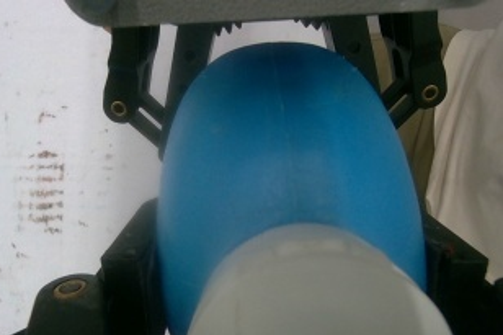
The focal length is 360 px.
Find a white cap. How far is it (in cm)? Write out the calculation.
Location: (320, 327)
Opposite edges: (198, 308), (435, 308)
Size in pixels = 435 - 198 = 237 px
Physical size ≈ 3.6 cm
Distance = focal length · physical size / size in pixels = 360 · 3.6 / 237 = 5.5 cm
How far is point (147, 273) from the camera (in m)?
0.07
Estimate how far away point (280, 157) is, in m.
0.07
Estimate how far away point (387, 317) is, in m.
0.05
